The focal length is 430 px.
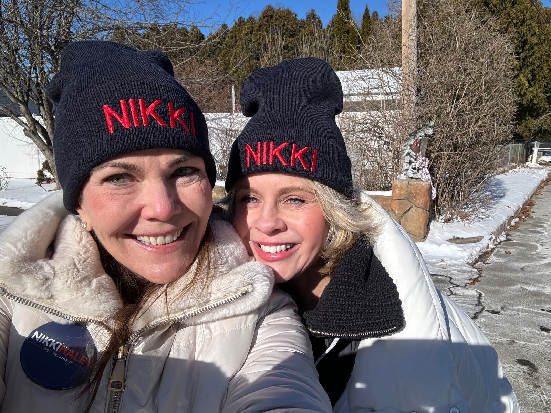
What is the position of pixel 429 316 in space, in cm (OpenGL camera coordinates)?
(56, -40, -159)

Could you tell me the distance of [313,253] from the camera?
201cm

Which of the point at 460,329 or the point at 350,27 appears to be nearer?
the point at 460,329

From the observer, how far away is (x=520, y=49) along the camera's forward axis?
65.0 ft

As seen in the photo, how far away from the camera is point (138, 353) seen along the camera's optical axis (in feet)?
4.51

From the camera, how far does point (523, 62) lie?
20.2 metres

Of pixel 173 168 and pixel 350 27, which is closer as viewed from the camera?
pixel 173 168

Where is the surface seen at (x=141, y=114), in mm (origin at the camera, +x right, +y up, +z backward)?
(-436, 298, -1413)

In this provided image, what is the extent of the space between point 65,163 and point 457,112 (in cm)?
796

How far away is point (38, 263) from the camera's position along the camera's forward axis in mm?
1399

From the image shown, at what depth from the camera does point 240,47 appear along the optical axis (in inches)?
864

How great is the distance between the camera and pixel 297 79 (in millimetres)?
2023

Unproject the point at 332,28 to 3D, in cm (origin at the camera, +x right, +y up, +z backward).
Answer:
(266, 832, -2028)

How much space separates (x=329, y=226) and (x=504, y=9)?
837 inches

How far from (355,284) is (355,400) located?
0.43 meters

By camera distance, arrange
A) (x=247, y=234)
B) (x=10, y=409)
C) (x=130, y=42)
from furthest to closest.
(x=130, y=42)
(x=247, y=234)
(x=10, y=409)

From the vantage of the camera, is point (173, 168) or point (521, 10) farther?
point (521, 10)

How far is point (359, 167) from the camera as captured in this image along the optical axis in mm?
8562

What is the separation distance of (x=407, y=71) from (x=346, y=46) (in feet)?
32.5

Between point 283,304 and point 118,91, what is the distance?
1.00 metres

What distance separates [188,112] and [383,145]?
23.8 feet

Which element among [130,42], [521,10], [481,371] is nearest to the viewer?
[481,371]

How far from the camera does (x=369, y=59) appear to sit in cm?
940
